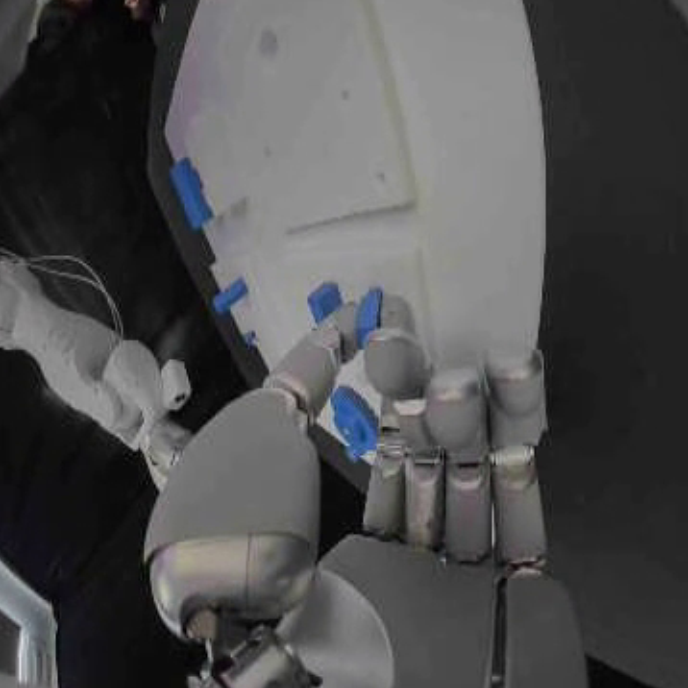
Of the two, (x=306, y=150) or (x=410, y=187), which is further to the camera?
(x=306, y=150)

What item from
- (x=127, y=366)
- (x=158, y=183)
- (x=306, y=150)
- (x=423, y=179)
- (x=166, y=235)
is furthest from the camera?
(x=166, y=235)

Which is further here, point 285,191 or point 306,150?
point 285,191

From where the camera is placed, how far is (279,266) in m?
0.209

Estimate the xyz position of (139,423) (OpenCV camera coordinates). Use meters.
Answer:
(-0.288, 0.079, 0.297)

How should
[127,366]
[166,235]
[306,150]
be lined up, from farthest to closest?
[166,235], [127,366], [306,150]

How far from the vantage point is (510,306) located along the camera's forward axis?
9.3cm

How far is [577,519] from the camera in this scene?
0.103m

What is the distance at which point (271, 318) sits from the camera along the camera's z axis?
26.4 centimetres

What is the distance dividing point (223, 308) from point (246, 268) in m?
0.040

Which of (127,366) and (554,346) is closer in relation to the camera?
(554,346)

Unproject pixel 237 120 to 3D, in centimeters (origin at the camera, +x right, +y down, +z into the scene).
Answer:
(-7.2, -12.3, 14.9)

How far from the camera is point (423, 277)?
11.7 centimetres

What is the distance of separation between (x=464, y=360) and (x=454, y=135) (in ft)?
0.267

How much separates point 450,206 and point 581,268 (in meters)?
0.052

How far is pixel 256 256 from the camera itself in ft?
0.767

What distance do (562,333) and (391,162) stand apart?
0.086m

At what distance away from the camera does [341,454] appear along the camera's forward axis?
380 millimetres

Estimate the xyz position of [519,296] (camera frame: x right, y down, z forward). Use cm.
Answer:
(6.7, -1.7, 8.8)

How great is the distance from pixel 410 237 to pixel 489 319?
45 mm

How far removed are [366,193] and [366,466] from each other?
281mm

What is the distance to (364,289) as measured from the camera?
0.143 m

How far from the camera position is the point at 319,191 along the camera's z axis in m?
0.129
